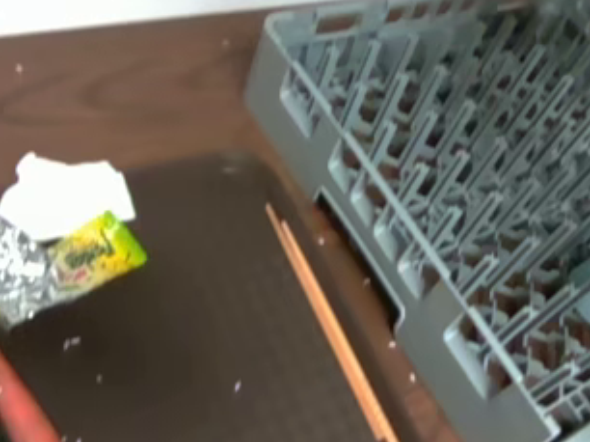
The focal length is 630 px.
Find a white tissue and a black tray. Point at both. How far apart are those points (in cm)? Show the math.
White tissue: at (62, 195), depth ≈ 52.5 cm
Black tray: at (203, 325), depth ≈ 52.1 cm
Gap across the image ≈ 16.1 cm
Depth gap = 52.5 - 52.1 = 0.4 cm
Distance = sqrt(gap across the image^2 + depth gap^2) = sqrt(16.1^2 + 0.4^2) = 16.1 cm
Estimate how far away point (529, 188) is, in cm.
59.9
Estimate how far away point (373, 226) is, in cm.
55.3
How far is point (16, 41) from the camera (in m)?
0.647
